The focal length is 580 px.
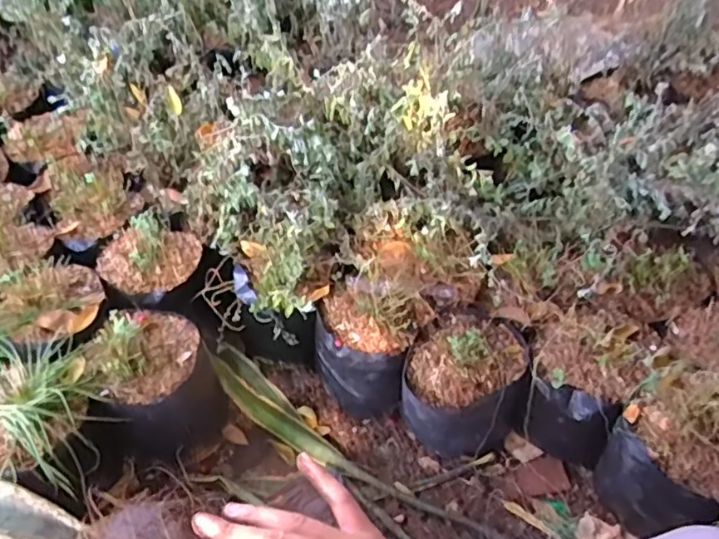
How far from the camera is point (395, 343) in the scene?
767 millimetres

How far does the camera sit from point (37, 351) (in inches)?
27.43

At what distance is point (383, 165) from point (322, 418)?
0.391 metres

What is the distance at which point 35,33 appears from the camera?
1068mm

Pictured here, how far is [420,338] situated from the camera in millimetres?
769

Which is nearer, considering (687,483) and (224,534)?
(224,534)

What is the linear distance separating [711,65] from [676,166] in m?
0.406

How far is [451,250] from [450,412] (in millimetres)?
229

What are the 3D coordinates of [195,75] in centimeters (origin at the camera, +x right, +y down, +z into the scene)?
(-29.3, -34.6, 103.8)

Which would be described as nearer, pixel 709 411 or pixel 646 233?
pixel 709 411

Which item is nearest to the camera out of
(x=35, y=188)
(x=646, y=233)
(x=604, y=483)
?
(x=604, y=483)

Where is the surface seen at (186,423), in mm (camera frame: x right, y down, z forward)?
(-252, 224, 828)

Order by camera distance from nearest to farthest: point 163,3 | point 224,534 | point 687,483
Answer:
point 224,534, point 687,483, point 163,3

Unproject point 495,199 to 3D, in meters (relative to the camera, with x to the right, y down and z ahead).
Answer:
(0.194, -0.099, 0.838)

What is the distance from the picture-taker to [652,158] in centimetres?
82.9

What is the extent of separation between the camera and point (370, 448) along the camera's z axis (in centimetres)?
82.6

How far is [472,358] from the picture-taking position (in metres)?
0.722

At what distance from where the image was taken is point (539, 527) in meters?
0.735

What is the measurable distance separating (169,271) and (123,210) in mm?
174

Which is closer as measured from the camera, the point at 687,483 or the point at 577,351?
the point at 687,483

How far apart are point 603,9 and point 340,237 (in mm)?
1177

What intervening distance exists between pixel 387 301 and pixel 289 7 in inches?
30.63

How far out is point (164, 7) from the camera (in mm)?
1115
